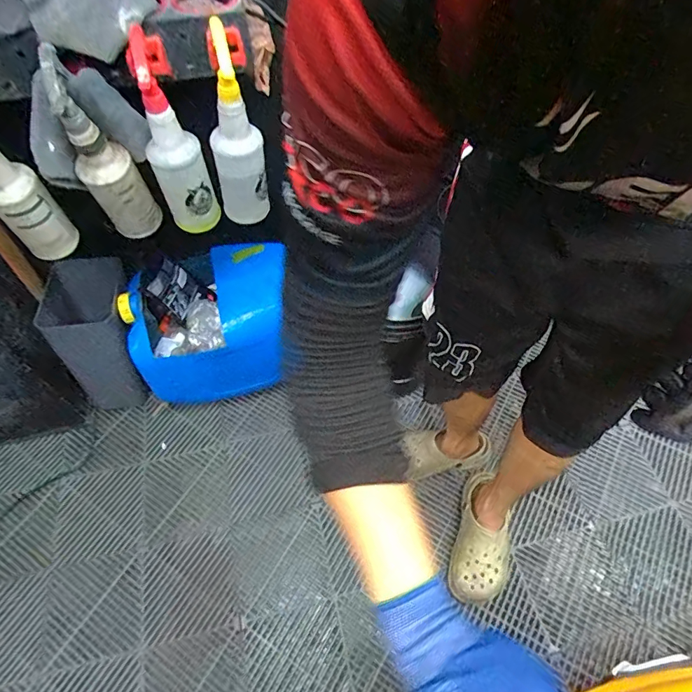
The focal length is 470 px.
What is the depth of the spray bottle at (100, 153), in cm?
72.7
